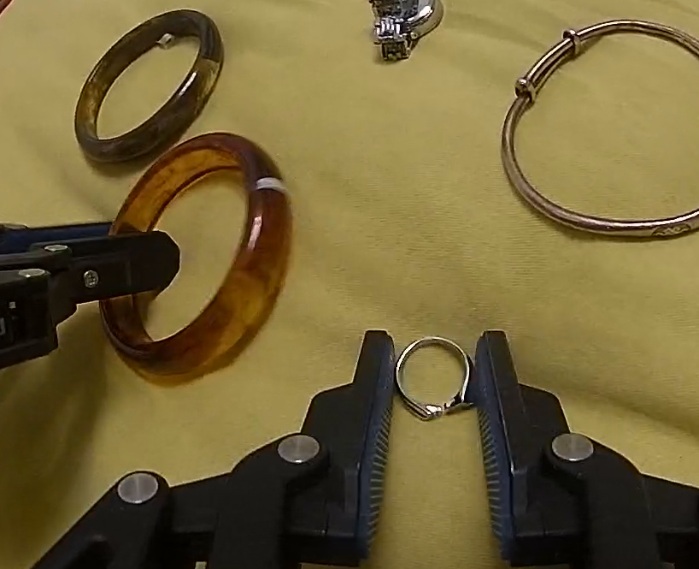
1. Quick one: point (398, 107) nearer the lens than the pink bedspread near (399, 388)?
This image doesn't seem to have a pink bedspread in it.
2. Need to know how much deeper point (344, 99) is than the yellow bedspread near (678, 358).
62 mm
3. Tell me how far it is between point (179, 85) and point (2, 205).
107 mm
